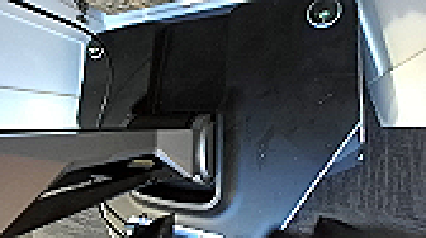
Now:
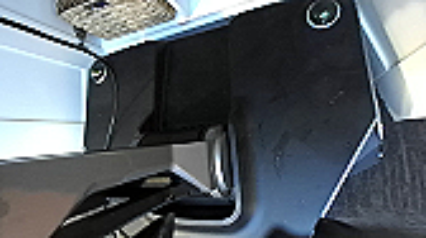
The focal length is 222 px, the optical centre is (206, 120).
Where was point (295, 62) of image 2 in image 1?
[290, 59]
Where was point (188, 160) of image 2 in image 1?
[172, 147]
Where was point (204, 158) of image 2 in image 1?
[188, 145]
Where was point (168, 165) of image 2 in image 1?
[152, 150]
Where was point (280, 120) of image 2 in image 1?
[268, 115]
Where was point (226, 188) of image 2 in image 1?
[209, 176]
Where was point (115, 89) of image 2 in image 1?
[111, 68]
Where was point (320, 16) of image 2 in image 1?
[320, 15]
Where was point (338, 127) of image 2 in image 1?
[322, 128]
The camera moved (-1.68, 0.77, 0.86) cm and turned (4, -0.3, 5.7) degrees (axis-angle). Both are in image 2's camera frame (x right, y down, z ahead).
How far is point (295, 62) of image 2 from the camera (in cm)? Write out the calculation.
In image 1: (290, 59)
Lens distortion: small
Corrected for the turn = (290, 59) rotated by (-4, 0.3, -5.7) degrees = (284, 67)
Shift in x = 284 - 295 = -11 px
Pixels from centre = 284 - 206 = 78 px
Depth = (focal length · move right - pixels from centre · move ahead) / shift = (222 · (-1.68) - 78 · 0.86) / (-11) = (-372.96 - 67.08) / (-11) = -440.04 / (-11) = 40.0 cm
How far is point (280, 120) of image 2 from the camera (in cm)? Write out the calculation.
In image 1: (268, 115)
Lens distortion: small
Corrected for the turn = (268, 115) rotated by (-4, 0.3, -5.7) degrees = (269, 124)
Shift in x = 269 - 280 = -11 px
Pixels from centre = 269 - 206 = 63 px
Depth = (focal length · move right - pixels from centre · move ahead) / shift = (222 · (-1.68) - 63 · 0.86) / (-11) = (-372.96 - 54.18) / (-11) = -427.14 / (-11) = 38.8 cm
